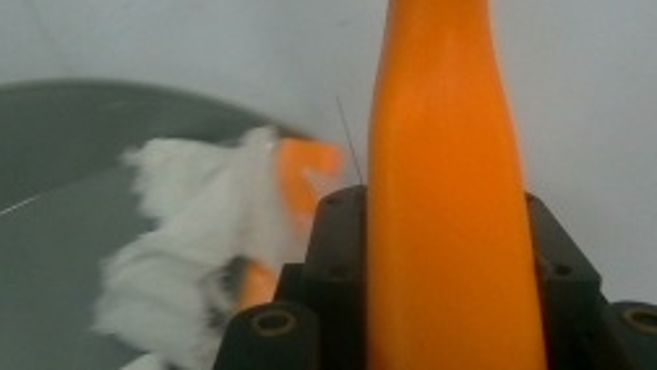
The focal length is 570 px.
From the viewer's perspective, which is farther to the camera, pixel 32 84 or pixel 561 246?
pixel 32 84

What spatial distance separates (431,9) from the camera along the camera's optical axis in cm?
9.2

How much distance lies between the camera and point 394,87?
0.294ft

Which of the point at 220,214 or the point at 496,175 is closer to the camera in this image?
the point at 496,175

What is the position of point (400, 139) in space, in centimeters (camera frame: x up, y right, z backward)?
(0.7, 1.1, -8.5)

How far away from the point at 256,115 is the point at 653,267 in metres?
0.12

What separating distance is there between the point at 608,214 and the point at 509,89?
1.74 inches

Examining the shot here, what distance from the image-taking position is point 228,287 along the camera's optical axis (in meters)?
0.15

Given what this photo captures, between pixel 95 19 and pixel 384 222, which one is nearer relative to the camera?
pixel 384 222

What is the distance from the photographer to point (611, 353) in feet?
0.21

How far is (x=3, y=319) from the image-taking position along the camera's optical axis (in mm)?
176

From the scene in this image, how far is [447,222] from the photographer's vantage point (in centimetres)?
7.7

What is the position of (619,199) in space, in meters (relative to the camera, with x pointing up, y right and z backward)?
(-0.004, 0.073, -0.137)

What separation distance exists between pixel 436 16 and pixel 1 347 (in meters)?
0.16

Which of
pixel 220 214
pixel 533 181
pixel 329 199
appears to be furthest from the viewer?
pixel 220 214

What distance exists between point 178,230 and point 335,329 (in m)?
0.10

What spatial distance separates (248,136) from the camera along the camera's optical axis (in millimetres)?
173

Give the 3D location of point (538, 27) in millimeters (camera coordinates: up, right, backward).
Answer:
(46, 62, -163)

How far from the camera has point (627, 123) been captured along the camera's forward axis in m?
0.14

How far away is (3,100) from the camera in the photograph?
199 millimetres

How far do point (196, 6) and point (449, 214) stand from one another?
0.15 meters

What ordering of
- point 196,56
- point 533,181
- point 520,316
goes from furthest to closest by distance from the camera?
point 196,56
point 533,181
point 520,316
